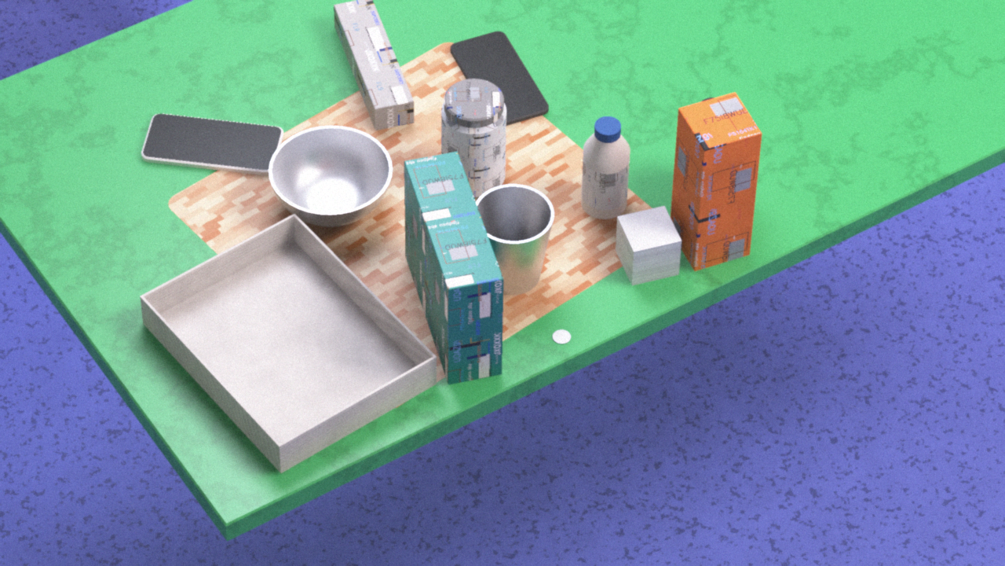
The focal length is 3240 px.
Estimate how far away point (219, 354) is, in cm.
356.6
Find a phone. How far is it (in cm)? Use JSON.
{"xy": [502, 72], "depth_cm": 386.2}
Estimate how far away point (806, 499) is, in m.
4.352
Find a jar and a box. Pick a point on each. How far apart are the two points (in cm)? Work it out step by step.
Jar: pixel (476, 131), depth ~ 365.1 cm
Box: pixel (715, 180), depth ~ 356.0 cm
Difference across the image ~ 27.0 cm
Depth difference = 365.1 - 356.0 = 9.1 cm
Total distance = sqrt(difference across the image**2 + depth difference**2) = sqrt(27.0**2 + 9.1**2) = 28.5 cm
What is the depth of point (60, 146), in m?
3.783
